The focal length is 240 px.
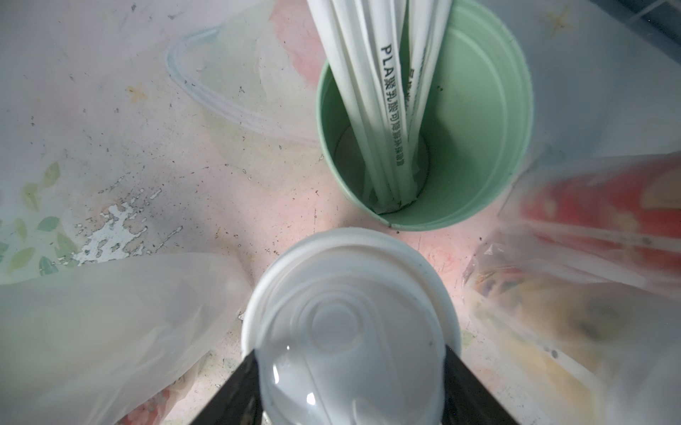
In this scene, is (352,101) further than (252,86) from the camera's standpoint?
No

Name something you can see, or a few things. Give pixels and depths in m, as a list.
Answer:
- white lid [349,294]: 0.084 m

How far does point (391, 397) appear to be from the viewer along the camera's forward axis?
0.258 feet

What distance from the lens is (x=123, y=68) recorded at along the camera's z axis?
271mm

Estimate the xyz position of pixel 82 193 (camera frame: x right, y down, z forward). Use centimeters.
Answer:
(-30.6, -2.9, 28.0)

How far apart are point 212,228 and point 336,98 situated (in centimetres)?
22.4

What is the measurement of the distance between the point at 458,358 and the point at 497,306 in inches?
6.48

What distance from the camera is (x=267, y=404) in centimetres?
8.1

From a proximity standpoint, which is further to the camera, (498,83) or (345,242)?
(498,83)

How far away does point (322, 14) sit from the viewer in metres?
0.094

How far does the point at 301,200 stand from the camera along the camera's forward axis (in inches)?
11.00

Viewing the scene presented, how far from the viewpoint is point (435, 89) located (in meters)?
0.174

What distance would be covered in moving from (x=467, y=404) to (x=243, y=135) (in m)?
0.293

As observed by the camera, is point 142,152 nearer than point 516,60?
No

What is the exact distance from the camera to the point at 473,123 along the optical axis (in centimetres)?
16.1

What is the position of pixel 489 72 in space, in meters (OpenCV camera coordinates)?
(0.079, -0.075, 0.129)

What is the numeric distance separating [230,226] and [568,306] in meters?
0.308

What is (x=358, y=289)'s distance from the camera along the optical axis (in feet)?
0.278
